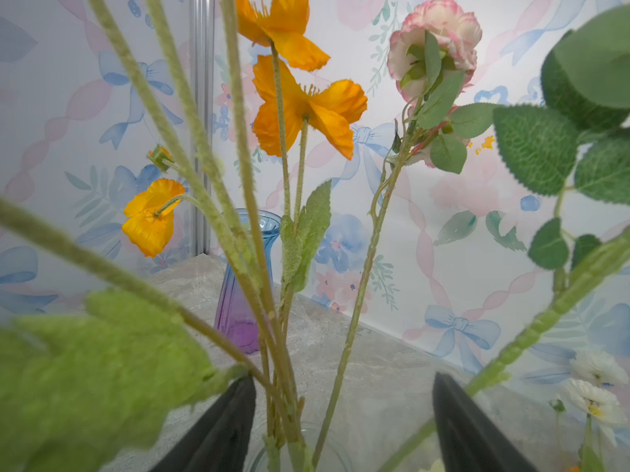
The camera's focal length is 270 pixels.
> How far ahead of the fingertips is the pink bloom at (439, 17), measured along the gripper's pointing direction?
19.0cm.
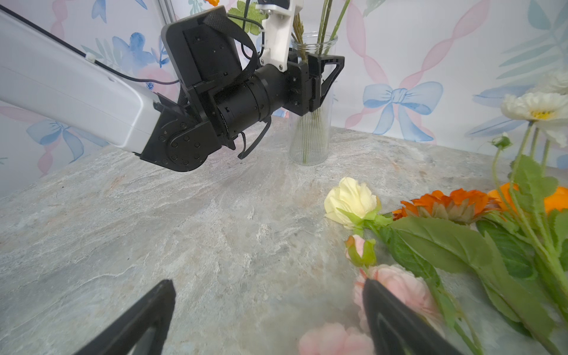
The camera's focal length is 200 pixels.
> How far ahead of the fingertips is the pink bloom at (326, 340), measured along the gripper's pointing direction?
2.6cm.
